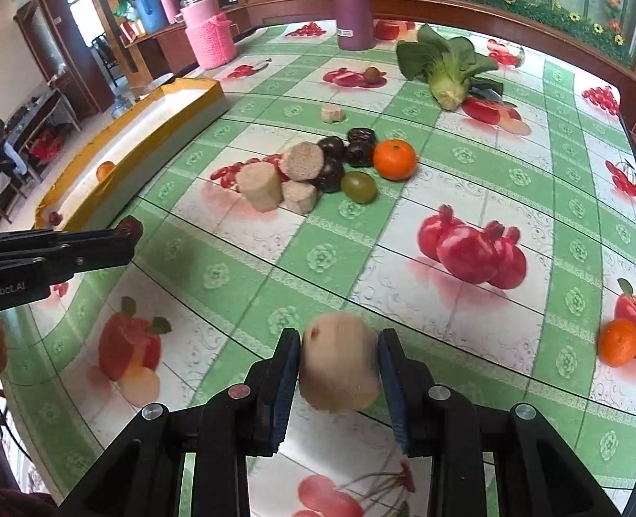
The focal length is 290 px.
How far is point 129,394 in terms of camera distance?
17.4 cm

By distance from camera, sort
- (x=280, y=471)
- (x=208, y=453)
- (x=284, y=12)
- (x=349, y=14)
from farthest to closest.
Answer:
(x=284, y=12) → (x=349, y=14) → (x=280, y=471) → (x=208, y=453)

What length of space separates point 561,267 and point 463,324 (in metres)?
0.102

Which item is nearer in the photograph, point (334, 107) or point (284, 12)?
point (334, 107)

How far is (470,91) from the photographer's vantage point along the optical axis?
0.294 meters

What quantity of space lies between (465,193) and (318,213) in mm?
123

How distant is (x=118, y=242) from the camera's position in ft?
0.488

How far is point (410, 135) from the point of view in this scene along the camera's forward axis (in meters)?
0.258

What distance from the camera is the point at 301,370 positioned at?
10.3 centimetres

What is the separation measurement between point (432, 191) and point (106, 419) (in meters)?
0.327

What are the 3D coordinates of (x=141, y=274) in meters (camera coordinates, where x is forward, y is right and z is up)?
(0.226, -0.156, -0.014)

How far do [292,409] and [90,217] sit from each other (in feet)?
0.893

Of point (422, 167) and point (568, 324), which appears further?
point (422, 167)

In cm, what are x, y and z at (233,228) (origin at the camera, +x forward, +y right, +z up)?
(23.2, -6.9, 2.4)

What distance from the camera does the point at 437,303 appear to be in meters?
0.176

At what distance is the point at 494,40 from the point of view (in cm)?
31.6

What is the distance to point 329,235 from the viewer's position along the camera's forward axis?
0.704 feet

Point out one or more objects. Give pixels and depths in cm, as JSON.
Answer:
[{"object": "small tan cube", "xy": [332, 113], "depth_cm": 27.2}, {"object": "brown fruit", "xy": [372, 75], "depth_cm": 30.7}, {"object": "date", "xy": [129, 227], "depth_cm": 16.1}, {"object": "leafy green vegetable", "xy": [448, 69], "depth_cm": 25.4}, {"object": "green fruit", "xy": [358, 187], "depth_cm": 21.0}]
